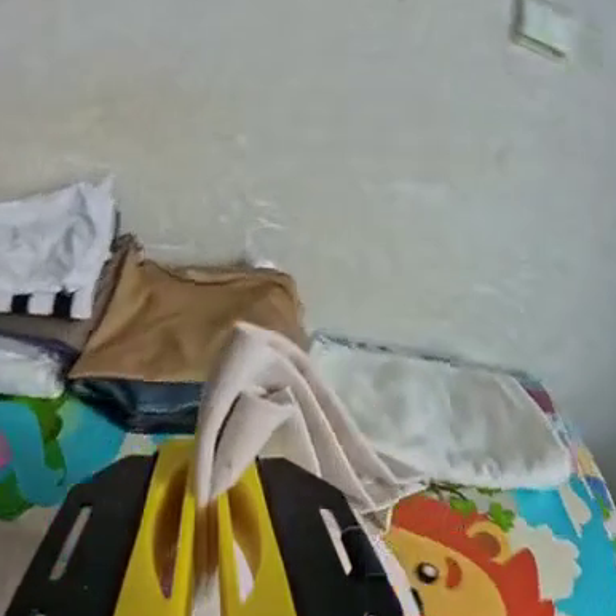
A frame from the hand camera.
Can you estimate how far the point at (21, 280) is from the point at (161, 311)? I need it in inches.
10.2 in
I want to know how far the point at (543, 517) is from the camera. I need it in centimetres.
69.9 cm
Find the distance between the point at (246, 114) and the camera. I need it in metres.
0.895 m
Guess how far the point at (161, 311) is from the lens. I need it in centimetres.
80.3 cm
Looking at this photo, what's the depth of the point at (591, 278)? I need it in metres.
1.068 m
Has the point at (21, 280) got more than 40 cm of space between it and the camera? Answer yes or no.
Yes
